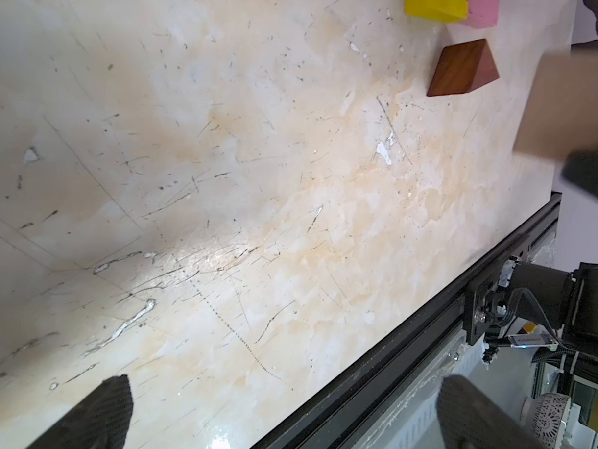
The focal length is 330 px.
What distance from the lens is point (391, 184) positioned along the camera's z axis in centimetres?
23.1

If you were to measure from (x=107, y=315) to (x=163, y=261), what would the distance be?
2.6cm

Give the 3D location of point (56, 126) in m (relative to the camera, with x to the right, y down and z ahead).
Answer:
(-0.075, -0.028, 0.096)

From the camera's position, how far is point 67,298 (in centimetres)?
10.7

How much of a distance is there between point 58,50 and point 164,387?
12.3cm

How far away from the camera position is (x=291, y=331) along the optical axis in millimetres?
187

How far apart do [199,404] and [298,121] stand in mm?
134

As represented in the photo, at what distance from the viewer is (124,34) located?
103mm

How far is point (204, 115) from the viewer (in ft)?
0.420

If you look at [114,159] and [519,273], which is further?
[519,273]

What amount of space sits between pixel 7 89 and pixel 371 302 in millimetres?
222

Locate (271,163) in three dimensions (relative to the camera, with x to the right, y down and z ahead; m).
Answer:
(-0.014, -0.028, 0.156)

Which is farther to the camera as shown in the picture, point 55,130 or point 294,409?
point 294,409

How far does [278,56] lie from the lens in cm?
14.7

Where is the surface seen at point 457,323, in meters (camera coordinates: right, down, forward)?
(0.168, 0.097, 0.364)

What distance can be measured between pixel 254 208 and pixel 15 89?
94mm

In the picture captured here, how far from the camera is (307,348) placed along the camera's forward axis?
20.0 cm

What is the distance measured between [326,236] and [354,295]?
2.07 inches

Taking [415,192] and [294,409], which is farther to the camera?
[415,192]

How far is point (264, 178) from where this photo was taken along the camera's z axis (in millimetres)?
155

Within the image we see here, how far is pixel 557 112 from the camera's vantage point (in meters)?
0.142

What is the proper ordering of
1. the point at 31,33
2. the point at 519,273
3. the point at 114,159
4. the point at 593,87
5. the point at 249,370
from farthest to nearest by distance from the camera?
the point at 519,273 > the point at 249,370 > the point at 593,87 > the point at 114,159 > the point at 31,33

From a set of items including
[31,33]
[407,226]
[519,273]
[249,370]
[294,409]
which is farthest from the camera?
[519,273]
